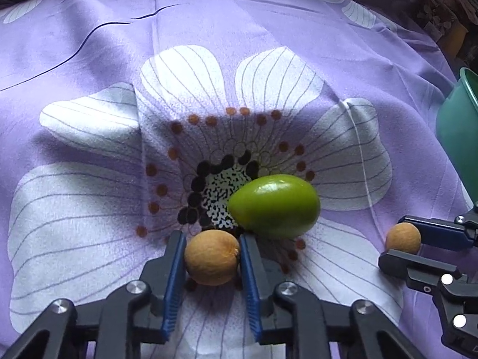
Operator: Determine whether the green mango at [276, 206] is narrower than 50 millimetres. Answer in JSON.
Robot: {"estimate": true}
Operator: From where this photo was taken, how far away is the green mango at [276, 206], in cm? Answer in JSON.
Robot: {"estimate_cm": 11}
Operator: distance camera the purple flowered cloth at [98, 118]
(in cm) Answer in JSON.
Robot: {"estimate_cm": 12}
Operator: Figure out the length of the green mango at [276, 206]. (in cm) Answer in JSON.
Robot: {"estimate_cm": 5}
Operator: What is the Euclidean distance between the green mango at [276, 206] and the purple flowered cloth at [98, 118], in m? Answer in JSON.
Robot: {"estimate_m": 0.10}
